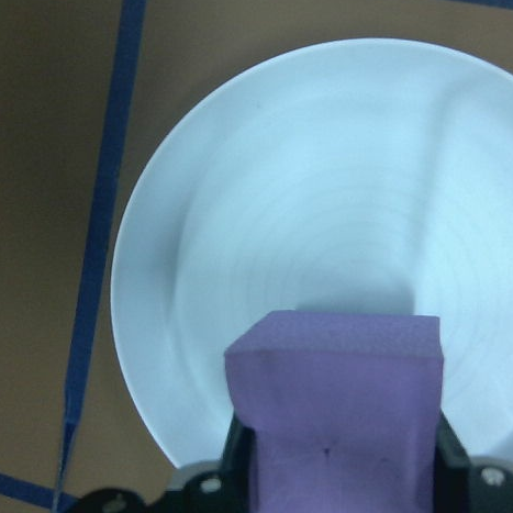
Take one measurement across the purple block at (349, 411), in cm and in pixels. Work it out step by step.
True size ≈ 5.3 cm
Edge pixels: (235, 411), (439, 411)
Size in pixels = 439 - 235 = 204 px
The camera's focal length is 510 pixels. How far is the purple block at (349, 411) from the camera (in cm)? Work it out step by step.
Distance from the camera = focal length * true size / size in pixels = 510 * 5.3 / 204 = 13.2 cm
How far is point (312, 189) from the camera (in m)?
0.195
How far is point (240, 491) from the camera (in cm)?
11.6
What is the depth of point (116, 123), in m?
0.208
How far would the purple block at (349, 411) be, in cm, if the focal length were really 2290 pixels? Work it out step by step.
Distance from the camera = focal length * true size / size in pixels = 2290 * 5.3 / 204 = 59.5 cm
